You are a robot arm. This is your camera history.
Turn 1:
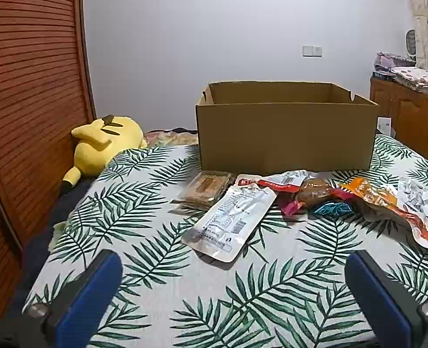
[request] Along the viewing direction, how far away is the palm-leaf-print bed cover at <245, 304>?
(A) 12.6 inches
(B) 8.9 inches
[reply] (B)
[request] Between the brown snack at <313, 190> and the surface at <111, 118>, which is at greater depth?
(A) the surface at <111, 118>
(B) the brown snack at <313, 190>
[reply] (A)
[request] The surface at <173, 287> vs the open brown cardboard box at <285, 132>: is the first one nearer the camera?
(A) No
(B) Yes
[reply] (B)
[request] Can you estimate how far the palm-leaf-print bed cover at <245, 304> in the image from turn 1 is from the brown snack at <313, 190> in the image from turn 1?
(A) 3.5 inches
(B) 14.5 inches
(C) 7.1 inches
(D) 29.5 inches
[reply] (C)
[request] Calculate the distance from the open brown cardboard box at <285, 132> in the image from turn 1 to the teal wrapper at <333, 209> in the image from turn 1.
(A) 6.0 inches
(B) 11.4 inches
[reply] (A)
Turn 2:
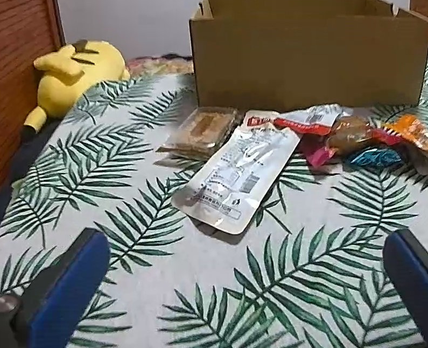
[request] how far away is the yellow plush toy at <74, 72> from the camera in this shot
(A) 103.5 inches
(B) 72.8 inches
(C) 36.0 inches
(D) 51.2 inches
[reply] (C)
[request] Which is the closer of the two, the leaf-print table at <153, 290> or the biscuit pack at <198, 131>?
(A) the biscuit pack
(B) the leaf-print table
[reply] (B)
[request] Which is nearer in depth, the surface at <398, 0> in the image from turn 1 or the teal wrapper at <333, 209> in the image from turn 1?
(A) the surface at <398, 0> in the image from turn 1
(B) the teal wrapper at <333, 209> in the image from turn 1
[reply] (B)
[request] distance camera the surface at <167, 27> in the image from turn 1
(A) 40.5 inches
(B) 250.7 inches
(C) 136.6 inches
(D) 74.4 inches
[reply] (D)
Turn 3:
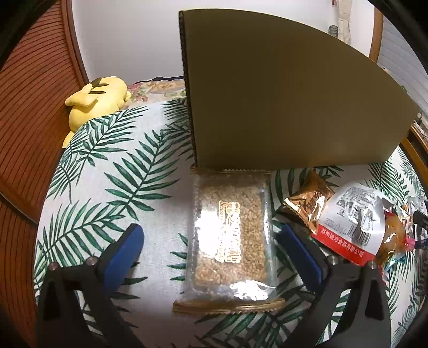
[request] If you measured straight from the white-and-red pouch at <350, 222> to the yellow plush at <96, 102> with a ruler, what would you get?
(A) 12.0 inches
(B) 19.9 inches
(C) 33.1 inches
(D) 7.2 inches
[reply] (C)
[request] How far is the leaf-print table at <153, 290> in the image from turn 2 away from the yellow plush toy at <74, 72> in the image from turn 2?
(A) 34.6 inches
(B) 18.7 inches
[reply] (A)
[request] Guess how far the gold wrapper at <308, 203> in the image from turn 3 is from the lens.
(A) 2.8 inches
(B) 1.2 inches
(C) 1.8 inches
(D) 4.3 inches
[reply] (D)
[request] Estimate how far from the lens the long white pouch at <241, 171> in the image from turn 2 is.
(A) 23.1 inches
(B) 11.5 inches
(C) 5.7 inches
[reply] (B)
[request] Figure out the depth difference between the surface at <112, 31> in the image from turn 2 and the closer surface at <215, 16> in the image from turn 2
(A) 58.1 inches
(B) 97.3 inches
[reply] (A)
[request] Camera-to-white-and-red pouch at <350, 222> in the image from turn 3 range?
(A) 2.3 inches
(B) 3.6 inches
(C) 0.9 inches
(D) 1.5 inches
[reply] (B)
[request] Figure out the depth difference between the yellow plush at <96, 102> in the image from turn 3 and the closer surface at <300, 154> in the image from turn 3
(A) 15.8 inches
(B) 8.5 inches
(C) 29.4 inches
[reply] (A)
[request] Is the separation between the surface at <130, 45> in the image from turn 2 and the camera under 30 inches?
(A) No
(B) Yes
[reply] (A)
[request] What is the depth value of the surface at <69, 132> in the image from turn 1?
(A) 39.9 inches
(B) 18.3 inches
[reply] (A)
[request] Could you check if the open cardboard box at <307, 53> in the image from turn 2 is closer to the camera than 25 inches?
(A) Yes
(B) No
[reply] (A)
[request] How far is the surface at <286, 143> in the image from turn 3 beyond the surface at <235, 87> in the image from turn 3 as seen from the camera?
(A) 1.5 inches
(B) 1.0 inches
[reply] (A)
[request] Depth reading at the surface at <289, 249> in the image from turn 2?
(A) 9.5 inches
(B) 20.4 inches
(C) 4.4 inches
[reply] (A)
